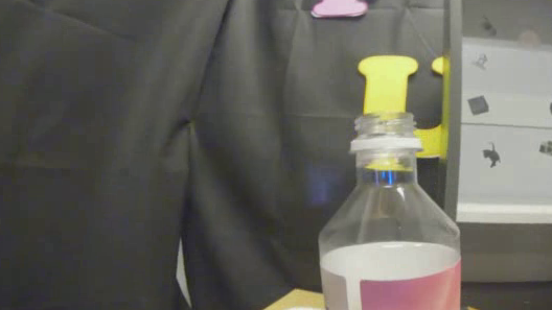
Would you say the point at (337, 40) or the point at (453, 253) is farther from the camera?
the point at (337, 40)
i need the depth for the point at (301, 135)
0.971 metres
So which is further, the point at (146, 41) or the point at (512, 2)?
the point at (146, 41)
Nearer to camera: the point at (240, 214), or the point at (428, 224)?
the point at (428, 224)
